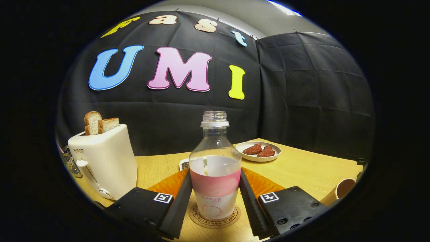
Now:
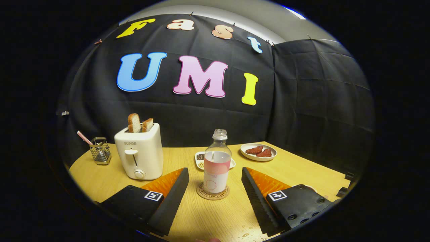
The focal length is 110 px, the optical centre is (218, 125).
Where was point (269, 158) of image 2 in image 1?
[273, 157]
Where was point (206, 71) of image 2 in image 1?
[187, 62]
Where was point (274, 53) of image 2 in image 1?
[259, 48]
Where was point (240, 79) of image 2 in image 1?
[225, 72]
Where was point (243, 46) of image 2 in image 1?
[227, 39]
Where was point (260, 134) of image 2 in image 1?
[252, 132]
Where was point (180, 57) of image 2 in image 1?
[158, 49]
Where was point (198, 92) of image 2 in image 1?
[178, 86]
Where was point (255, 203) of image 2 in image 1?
on the gripper
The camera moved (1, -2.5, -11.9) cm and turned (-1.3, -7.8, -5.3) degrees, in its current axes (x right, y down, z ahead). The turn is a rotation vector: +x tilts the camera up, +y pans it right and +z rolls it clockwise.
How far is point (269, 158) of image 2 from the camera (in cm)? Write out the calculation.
Same point in image 1: (273, 157)
Lens distortion: too large to triangulate
Depth by eye: about 47.3 cm
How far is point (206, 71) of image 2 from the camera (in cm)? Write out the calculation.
Same point in image 1: (187, 62)
Lens distortion: too large to triangulate
Depth by eye: about 63.8 cm
